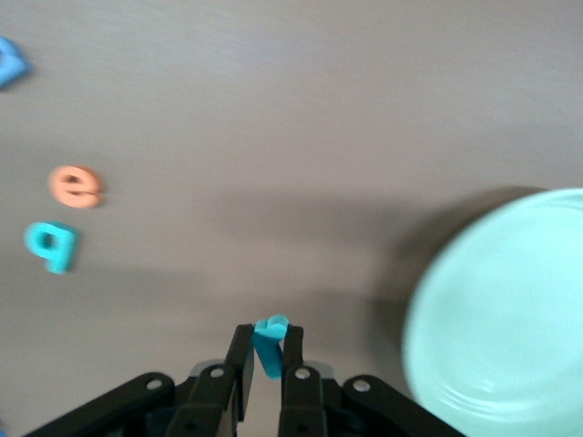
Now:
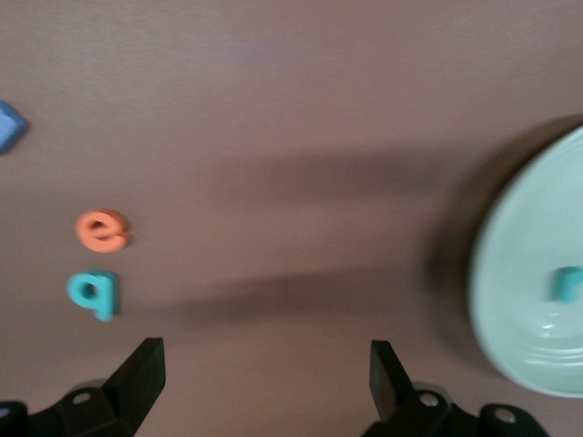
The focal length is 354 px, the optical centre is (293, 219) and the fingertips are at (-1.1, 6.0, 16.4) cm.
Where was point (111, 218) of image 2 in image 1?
[89, 177]
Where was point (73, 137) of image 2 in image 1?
[73, 93]
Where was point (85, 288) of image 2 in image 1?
[44, 237]
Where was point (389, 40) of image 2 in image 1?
[384, 80]
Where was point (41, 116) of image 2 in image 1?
[48, 65]
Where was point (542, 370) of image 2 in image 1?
[452, 413]
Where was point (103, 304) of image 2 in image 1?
[58, 257]
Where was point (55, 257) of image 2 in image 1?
[22, 200]
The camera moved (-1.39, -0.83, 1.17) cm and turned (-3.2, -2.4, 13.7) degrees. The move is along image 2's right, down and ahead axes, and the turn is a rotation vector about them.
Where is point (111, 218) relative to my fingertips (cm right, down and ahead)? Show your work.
Match in image 1: (89, 177)
Lens distortion: small
With the camera's turn undone = (89, 177) rotated by (3.2, 2.4, -13.7) degrees = (101, 205)
Disparity in y = 205 - 218 = -13 px
Pixels from centre = 205 - 219 = -14 px
Depth = (focal length * move down - pixels from centre * move ahead) / disparity = (354 * (-0.83) - (-14) * 1.17) / (-13) = (-293.82 - (-16.38)) / (-13) = -277.44 / (-13) = 21.3 cm
Right of the camera = (x - centre x) * depth / focal length = (111 - 293) * 21.3 / 354 = -11.0 cm
Down from the camera = (y - centre y) * depth / focal length = (218 - 219) * 21.3 / 354 = -0.1 cm
From the fingertips = (right, down, depth) - fingertips = (-11.0, -0.1, 21.3) - (-1.1, 6.0, 16.4) = (-9.9, -6.1, 4.9) cm
Between the fingers? no
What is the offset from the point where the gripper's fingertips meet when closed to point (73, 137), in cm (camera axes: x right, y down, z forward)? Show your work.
Match in image 1: (73, 93)
Lens distortion: small, but the shift is too small to rely on once the turn is undone
Depth by eye ≈ 20.0 cm
Right of the camera ≈ -12.6 cm
Down from the camera ≈ -4.7 cm
From the fingertips = (right, down, depth) - fingertips = (-12.6, -4.7, 20.0) - (-1.1, 6.0, 16.4) = (-11.5, -10.7, 3.6) cm
Between the fingers? no
